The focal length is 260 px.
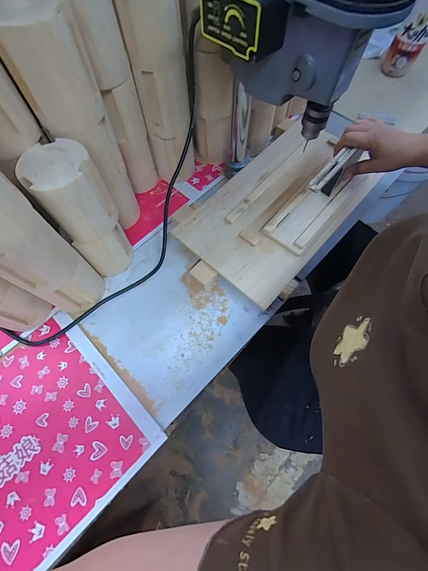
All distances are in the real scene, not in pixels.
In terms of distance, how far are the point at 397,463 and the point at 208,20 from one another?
15.75 inches

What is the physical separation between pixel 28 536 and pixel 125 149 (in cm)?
54.8

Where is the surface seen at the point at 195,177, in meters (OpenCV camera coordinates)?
(-0.038, -0.223, 0.533)

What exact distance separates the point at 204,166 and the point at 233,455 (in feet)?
3.111

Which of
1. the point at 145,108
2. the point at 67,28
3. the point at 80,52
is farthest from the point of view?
the point at 145,108

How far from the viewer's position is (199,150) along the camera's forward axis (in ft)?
1.731

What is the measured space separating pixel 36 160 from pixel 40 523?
434 mm

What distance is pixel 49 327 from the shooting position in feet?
1.367

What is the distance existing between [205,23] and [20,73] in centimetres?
19.4

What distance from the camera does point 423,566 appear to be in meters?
0.099

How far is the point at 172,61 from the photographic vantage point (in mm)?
346

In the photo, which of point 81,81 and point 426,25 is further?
point 426,25

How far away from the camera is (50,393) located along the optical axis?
377 millimetres

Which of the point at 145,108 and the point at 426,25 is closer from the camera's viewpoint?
the point at 145,108

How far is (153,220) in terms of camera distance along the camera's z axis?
1.610ft

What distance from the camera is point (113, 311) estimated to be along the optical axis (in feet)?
1.401

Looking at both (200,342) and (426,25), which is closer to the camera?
(200,342)

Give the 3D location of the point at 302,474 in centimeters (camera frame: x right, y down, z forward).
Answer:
(31.4, 67.2, 91.7)

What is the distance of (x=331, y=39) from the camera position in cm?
24.5

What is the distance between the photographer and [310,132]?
34.5 centimetres

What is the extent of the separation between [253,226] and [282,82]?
0.199 meters

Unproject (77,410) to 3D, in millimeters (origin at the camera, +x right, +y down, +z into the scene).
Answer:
(-195, 178, 366)

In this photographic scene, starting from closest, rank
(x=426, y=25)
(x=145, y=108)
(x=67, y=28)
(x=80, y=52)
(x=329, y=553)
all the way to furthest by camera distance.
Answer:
1. (x=329, y=553)
2. (x=67, y=28)
3. (x=80, y=52)
4. (x=145, y=108)
5. (x=426, y=25)
